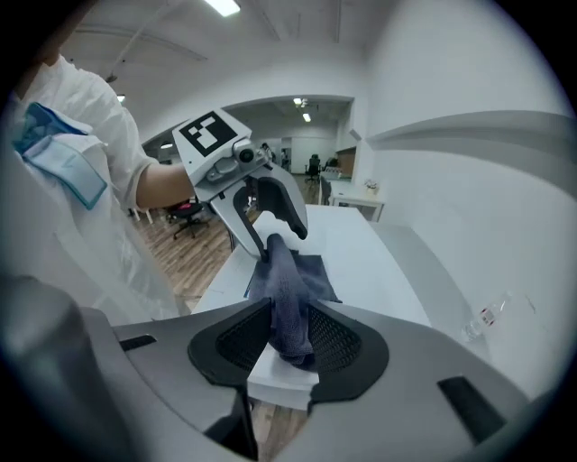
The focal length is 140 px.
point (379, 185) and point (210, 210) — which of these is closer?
point (210, 210)

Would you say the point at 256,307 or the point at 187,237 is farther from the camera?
the point at 187,237

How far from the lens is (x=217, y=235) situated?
202.6cm

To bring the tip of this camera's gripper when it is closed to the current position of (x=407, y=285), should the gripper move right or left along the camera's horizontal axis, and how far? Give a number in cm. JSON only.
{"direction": "right", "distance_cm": 18.2}

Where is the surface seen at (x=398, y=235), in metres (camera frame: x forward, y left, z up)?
(0.742, -0.700, -0.015)

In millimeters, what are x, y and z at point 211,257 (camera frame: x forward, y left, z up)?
(1603, 1008, -311)

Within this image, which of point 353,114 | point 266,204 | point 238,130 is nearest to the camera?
point 238,130

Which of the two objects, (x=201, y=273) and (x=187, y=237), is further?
(x=187, y=237)

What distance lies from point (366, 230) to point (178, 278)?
182.3 cm

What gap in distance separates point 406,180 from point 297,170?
534.5 centimetres

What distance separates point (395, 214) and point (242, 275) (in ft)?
4.759

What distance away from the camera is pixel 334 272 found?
0.623ft

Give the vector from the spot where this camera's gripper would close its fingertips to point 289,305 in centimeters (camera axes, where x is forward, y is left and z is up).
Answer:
(-0.1, -0.7, -0.7)

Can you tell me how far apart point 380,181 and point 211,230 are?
265.4 cm

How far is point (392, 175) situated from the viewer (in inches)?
46.34

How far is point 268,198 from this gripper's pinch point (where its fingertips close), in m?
0.137

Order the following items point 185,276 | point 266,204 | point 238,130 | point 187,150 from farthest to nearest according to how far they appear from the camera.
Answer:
point 185,276
point 266,204
point 238,130
point 187,150

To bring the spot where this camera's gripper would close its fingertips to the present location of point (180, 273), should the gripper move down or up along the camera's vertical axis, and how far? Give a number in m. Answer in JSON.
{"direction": "down", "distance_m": 0.422}

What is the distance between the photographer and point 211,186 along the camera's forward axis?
5.74 inches

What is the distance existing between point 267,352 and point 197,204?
2.620 m

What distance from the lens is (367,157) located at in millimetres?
1764

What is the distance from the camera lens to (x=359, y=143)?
1.792 meters

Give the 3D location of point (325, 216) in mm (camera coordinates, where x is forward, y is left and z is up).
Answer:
(365, -100, 48)

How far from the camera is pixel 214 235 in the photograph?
204.6cm

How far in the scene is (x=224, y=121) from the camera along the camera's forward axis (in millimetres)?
130

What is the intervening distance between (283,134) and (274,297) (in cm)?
645.2

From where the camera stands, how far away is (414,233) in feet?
2.532
